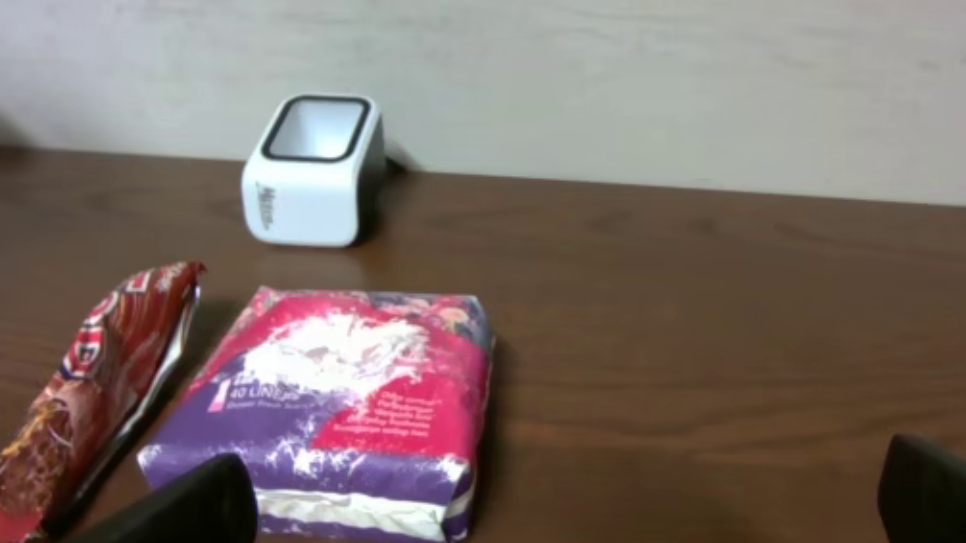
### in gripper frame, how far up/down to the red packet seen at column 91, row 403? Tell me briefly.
Move the gripper 9.8 centimeters down.

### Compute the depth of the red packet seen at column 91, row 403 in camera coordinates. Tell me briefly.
27.9 centimeters from the camera.

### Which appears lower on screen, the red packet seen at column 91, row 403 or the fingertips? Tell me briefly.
In the picture, the fingertips appear lower than the red packet seen at column 91, row 403.

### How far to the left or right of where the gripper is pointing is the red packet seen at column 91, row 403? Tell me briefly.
Should be 21.0 centimeters left.

